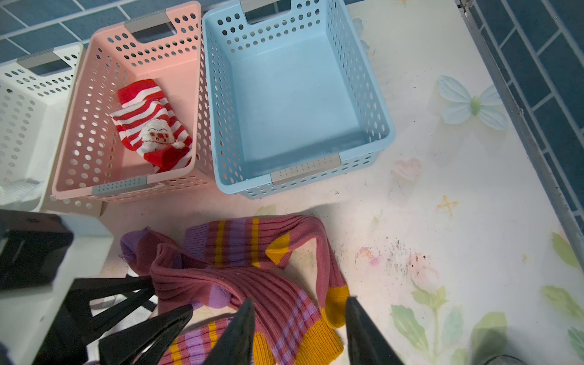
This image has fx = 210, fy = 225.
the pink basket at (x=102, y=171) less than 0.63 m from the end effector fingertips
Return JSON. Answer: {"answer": true}
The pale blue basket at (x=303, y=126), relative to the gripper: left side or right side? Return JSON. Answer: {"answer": "right"}
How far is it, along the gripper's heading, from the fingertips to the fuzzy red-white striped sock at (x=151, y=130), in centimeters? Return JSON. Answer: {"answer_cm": 24.9}
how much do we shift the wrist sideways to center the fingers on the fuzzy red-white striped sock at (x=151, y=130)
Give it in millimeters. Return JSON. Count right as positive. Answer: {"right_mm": -219}
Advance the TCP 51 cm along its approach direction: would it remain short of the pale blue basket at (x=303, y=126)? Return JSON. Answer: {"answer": false}
